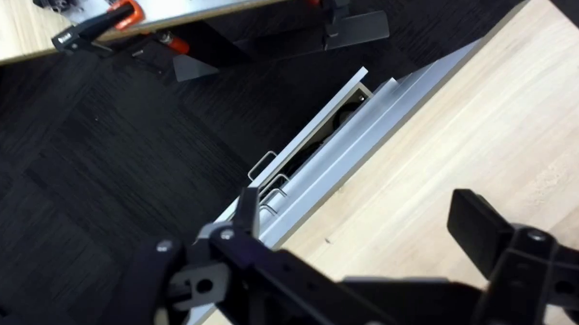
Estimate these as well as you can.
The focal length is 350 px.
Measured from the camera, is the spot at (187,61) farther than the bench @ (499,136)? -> yes
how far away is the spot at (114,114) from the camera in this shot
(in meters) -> around 1.217 m
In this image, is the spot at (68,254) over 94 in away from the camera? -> no
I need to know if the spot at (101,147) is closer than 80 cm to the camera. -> no
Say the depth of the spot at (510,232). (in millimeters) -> around 124 mm
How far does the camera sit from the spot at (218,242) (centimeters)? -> around 11.0 cm
